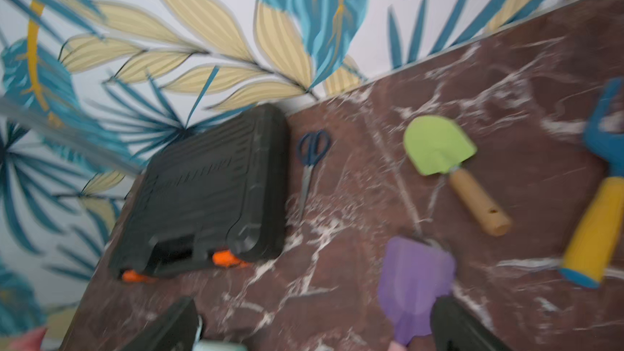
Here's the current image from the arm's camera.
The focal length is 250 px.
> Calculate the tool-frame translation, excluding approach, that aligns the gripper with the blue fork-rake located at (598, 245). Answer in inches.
Go 9.9 inches to the right and 2.5 inches down.
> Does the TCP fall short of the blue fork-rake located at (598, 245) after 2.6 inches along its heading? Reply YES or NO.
YES
